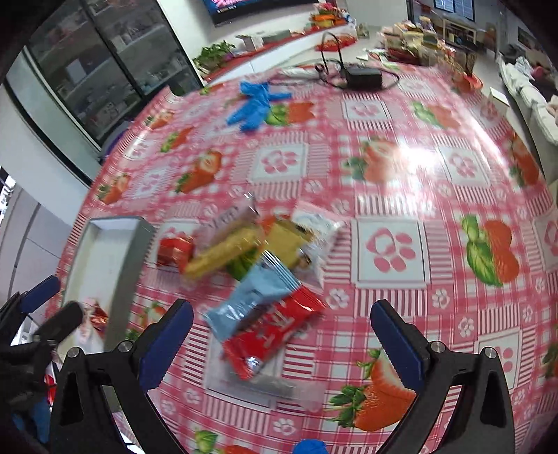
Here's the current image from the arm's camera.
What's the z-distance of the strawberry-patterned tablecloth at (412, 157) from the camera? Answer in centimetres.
Estimated at 21.3 centimetres.
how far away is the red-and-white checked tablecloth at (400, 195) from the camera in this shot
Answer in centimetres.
I'd say 19.6 centimetres.
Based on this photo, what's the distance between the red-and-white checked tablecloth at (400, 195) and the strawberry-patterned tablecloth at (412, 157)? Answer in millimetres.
Around 67 millimetres.
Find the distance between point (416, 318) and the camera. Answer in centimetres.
I'd say 14.3 centimetres.
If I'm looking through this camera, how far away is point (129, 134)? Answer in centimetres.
Looks like 38.3 centimetres.
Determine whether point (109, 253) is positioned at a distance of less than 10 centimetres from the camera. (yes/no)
no
